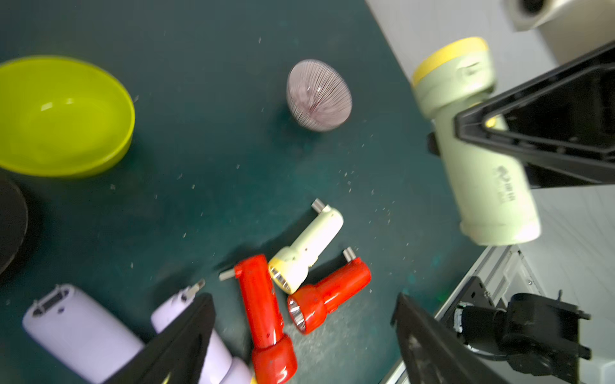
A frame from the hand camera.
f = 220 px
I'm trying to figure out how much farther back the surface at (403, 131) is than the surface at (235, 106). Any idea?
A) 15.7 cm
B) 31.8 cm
A
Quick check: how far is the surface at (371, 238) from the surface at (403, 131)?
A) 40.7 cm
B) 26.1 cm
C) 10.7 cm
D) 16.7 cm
B
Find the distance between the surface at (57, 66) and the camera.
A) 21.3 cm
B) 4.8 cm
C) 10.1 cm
A
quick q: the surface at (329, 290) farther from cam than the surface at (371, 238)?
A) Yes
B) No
B
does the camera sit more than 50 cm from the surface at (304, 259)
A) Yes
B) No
B
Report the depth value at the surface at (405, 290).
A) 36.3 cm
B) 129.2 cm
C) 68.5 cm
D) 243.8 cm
A
